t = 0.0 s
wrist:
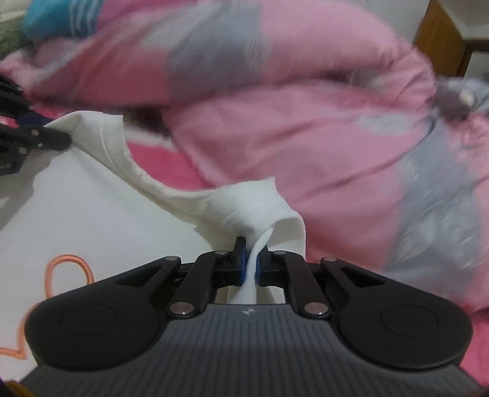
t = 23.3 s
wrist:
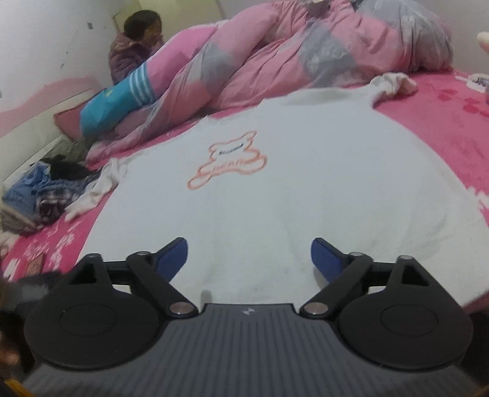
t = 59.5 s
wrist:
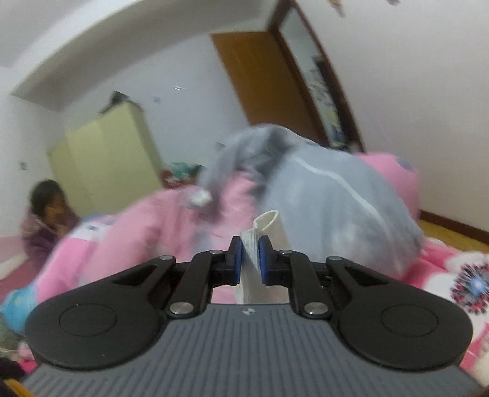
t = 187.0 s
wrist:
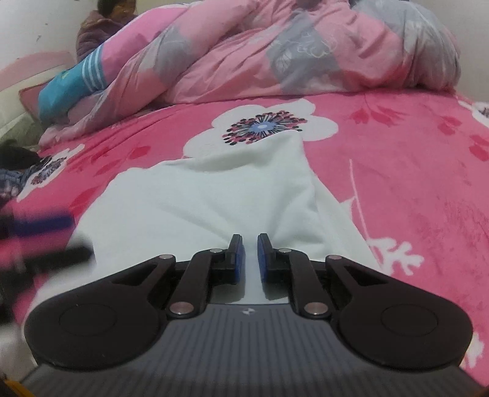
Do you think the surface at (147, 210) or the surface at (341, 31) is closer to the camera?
The surface at (147, 210).
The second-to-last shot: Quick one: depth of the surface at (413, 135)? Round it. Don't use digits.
Ninety-six centimetres.
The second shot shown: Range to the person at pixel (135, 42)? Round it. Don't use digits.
Eighty-seven centimetres.
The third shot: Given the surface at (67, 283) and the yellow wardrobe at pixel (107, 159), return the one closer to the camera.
The surface at (67, 283).
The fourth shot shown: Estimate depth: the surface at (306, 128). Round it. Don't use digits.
Thirty-three centimetres.
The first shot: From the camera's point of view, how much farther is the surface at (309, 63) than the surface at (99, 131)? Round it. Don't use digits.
Eleven centimetres.
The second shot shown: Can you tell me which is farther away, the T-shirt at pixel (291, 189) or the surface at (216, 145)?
The surface at (216, 145).
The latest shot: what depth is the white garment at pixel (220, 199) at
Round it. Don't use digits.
Seventeen centimetres.
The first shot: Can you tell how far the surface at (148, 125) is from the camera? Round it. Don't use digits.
Thirty-two centimetres.
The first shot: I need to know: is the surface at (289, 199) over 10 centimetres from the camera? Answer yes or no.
Yes.
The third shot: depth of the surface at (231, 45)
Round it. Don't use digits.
One hundred eighty-one centimetres.
